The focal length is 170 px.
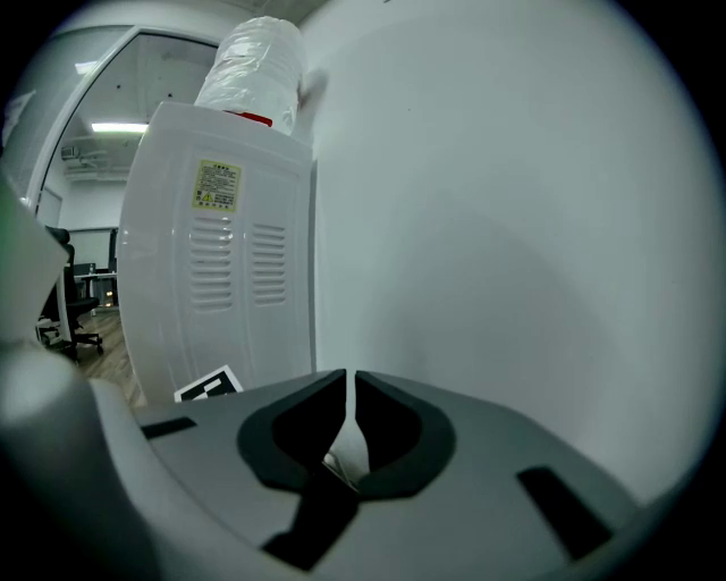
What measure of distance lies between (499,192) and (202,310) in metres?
0.357

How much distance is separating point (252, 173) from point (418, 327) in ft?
1.045

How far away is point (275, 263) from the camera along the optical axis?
0.261 metres

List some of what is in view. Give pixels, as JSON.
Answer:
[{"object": "thin white strip", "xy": [338, 465]}]

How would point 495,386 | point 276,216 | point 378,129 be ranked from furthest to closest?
point 276,216 → point 378,129 → point 495,386

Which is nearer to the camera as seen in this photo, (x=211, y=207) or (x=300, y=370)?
(x=211, y=207)

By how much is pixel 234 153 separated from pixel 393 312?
32.3 centimetres

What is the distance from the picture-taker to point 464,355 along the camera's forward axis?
134 mm

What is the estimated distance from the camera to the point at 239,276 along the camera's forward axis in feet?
0.735

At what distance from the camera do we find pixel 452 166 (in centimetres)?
12.7

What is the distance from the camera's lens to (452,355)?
0.142m

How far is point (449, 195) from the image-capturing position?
13.3cm

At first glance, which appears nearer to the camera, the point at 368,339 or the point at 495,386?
the point at 495,386

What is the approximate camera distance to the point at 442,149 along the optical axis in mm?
129

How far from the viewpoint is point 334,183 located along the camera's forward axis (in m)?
0.234

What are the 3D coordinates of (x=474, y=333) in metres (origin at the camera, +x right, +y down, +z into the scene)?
(0.098, 0.038, 0.128)

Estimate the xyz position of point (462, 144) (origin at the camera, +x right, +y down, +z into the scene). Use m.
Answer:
(0.094, -0.133, 0.116)

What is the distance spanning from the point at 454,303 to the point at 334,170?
9.80 inches
